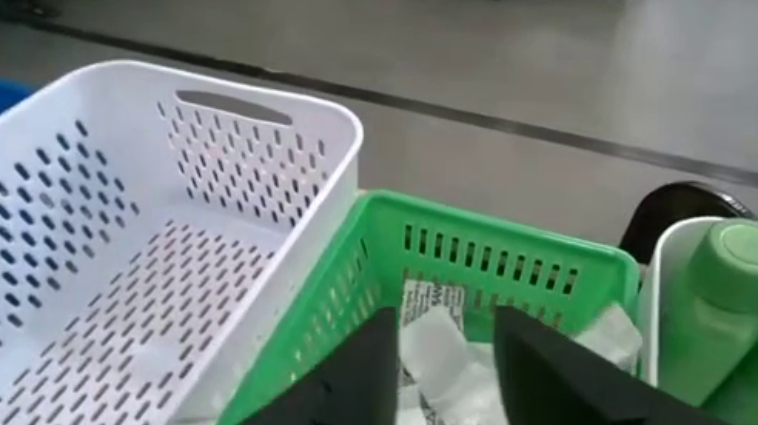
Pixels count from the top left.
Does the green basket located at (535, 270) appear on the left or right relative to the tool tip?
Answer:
Pretty sure it's right.
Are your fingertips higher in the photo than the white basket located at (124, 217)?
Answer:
No.
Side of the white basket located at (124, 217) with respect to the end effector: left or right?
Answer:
Left for the white basket located at (124, 217).
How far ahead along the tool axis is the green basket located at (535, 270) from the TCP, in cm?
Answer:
About 9.2 centimetres.
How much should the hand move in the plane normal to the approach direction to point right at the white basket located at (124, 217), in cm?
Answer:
Move 16.2 centimetres left and 2.7 centimetres down.
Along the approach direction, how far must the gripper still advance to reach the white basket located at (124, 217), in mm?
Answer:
157 millimetres along the approach axis.
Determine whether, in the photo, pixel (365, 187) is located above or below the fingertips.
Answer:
In the photo, pixel (365, 187) is above the fingertips.
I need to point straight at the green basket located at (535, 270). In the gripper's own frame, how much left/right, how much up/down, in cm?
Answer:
Move the gripper 4.3 centimetres right and 2.9 centimetres down.
